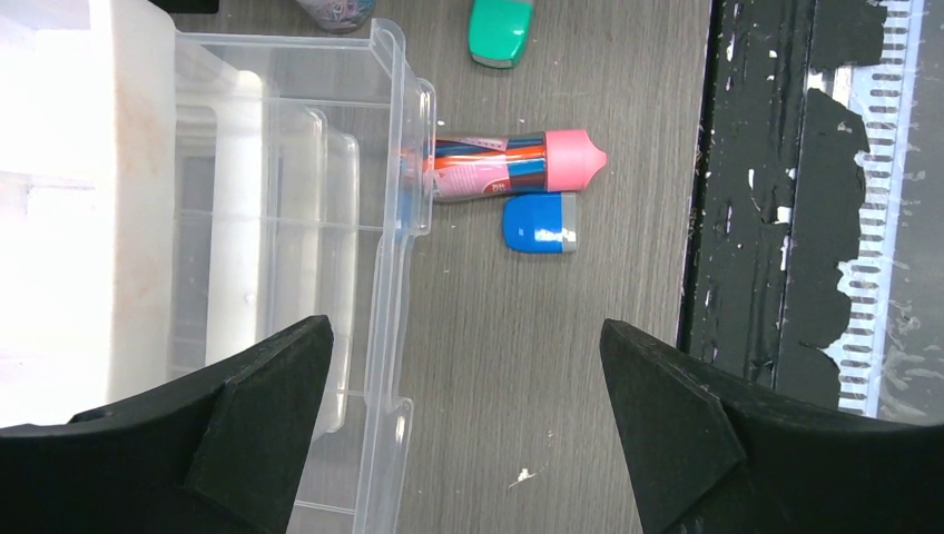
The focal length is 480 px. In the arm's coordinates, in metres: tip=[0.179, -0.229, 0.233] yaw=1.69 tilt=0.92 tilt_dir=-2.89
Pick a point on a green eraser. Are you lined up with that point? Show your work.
Green eraser: pixel (500, 25)
Where the gripper would land if lowered vertically: (515, 301)
Error right in the picture ≈ -0.008 m
Error up in the picture ≈ 0.199 m
Picture right, in the arm's axes = (cos(yaw), sin(yaw)) = (cos(1.69), sin(1.69)) = (-0.119, 0.993)
Picture up, in the arm's axes = (-sin(yaw), cos(yaw)) = (-0.993, -0.119)
Move = error right * picture right + error up * picture up = -0.008 * (-0.119, 0.993) + 0.199 * (-0.993, -0.119) = (-0.197, -0.032) m
Target = tip + move = (0.179, -0.229) + (-0.197, -0.032) = (-0.018, -0.261) m
Distance to move = sqrt((-0.197)^2 + (-0.032)^2) = 0.200 m
Lined up (within 0.02 m)? 0.200 >= 0.02, so no
